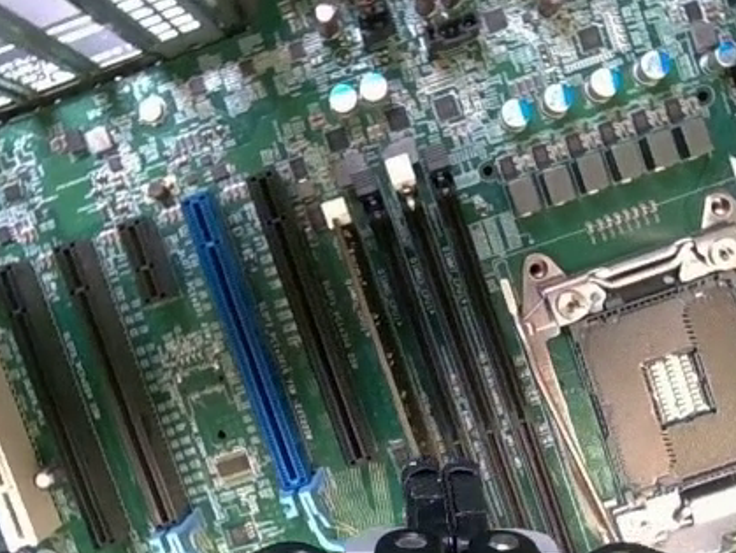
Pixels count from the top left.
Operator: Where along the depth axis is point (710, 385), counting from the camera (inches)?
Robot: 7.9 inches.
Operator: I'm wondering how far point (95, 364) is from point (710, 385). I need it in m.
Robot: 0.186 metres.
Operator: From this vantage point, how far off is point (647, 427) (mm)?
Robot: 202 millimetres.
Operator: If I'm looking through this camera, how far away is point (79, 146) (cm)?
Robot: 20.9 centimetres.
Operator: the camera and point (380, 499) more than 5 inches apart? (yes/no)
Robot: Yes.
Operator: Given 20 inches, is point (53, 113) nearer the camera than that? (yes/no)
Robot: Yes.
